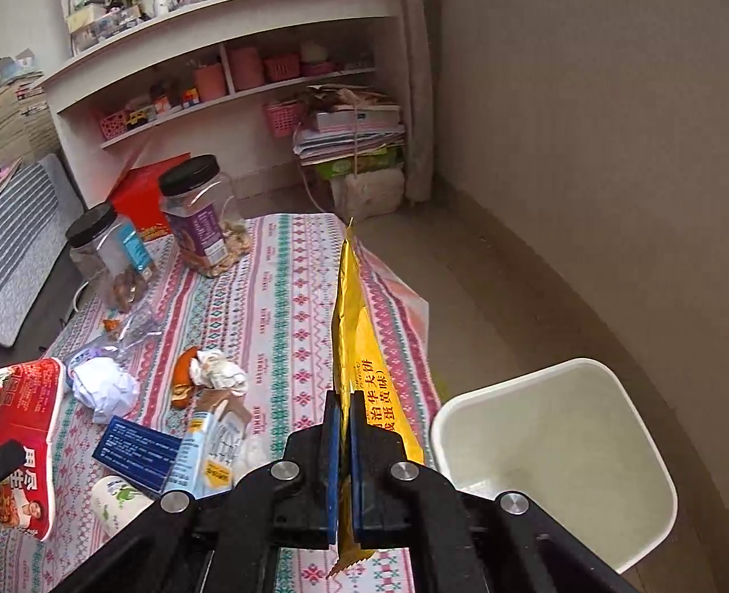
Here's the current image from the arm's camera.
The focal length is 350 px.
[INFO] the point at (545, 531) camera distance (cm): 5
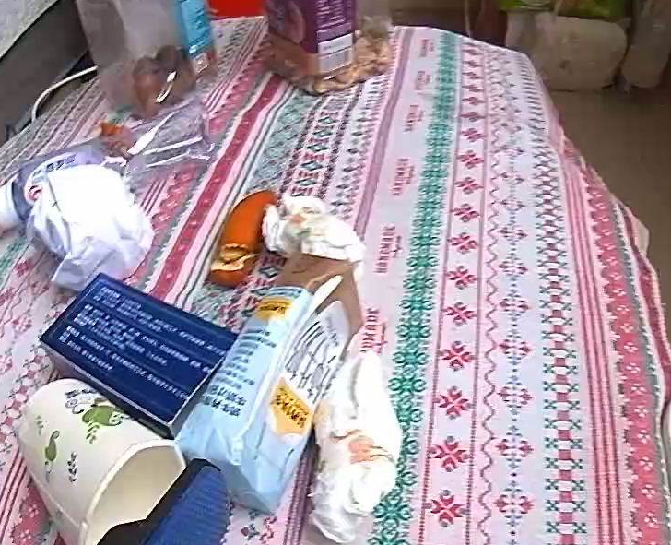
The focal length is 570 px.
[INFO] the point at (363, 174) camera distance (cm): 42
